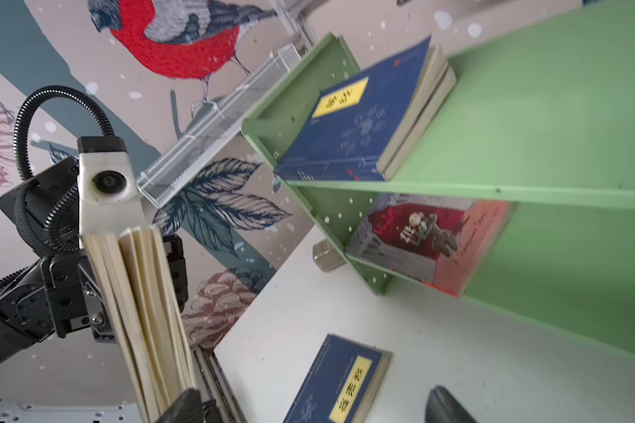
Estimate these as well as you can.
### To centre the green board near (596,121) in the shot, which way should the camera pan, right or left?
right

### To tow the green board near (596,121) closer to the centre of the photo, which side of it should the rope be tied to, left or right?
left

